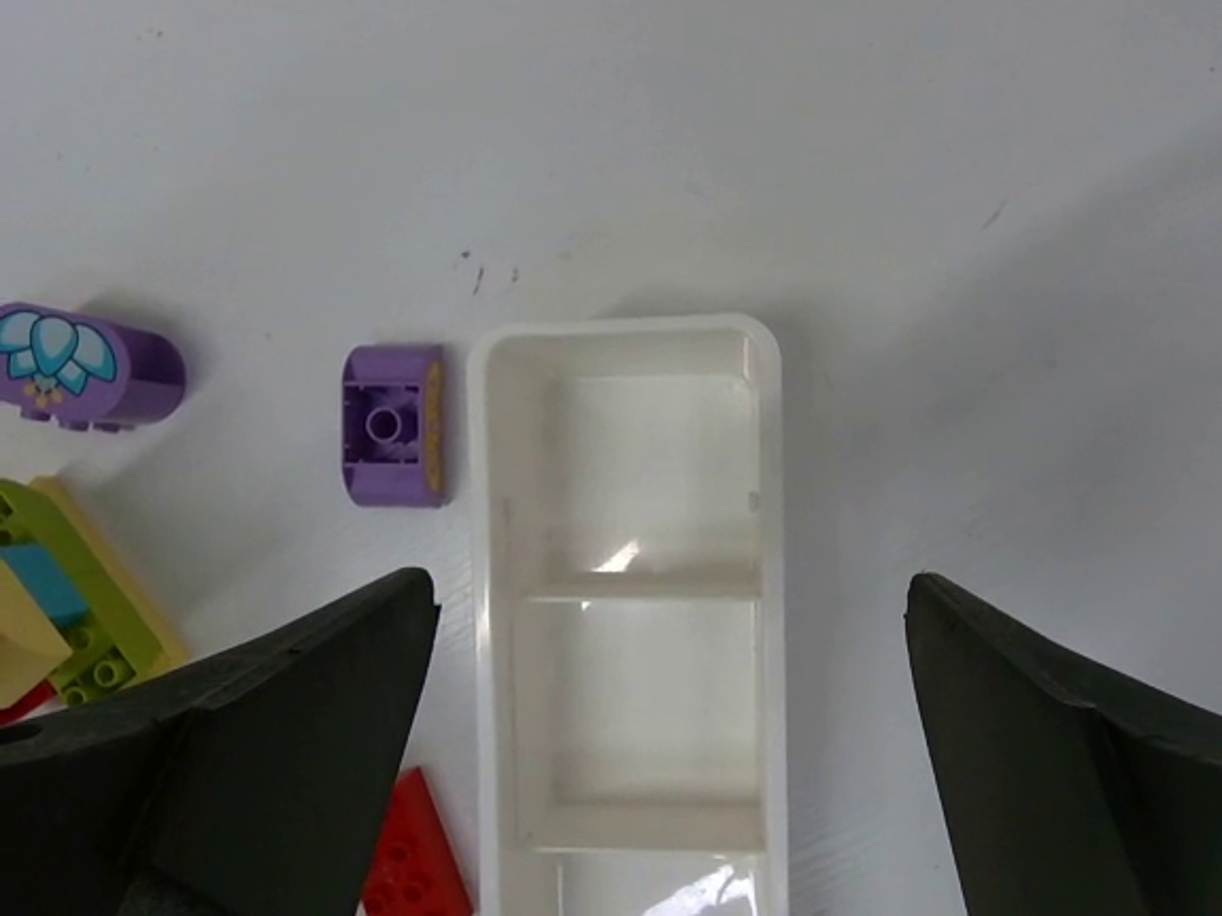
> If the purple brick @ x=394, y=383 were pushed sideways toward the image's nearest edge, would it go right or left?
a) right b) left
b
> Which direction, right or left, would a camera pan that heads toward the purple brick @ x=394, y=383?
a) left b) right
a
